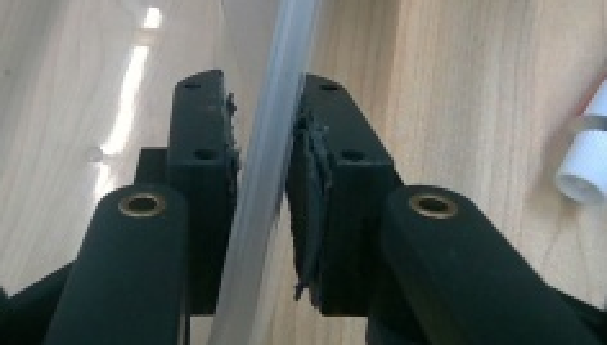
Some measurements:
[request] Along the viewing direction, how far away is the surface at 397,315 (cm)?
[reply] Somewhere near 7.8 centimetres.
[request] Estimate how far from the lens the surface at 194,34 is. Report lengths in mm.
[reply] About 199 millimetres from the camera.
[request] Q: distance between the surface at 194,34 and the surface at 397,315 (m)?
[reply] I get 0.148 metres.
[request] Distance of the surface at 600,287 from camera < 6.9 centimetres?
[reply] No.
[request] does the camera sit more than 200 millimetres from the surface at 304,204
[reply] No.
